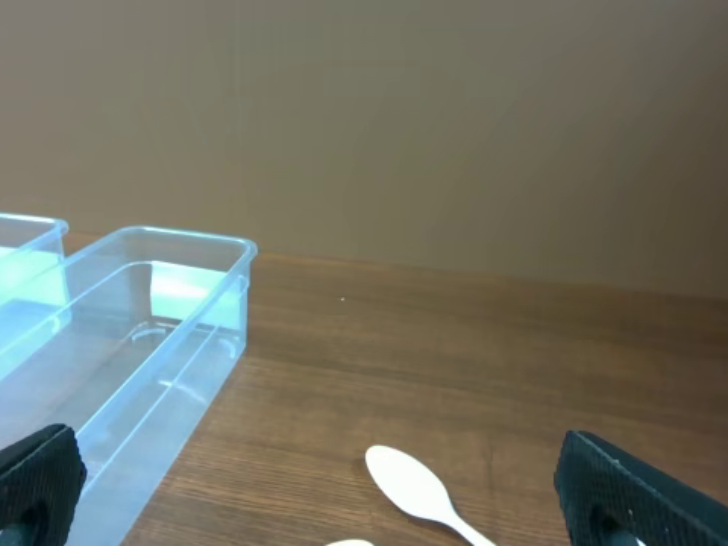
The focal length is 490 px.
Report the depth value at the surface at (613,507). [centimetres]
8.1 cm.

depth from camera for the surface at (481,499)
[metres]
0.321 m.

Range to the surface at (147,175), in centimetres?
61.3 cm.

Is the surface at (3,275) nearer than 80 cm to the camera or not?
Yep.

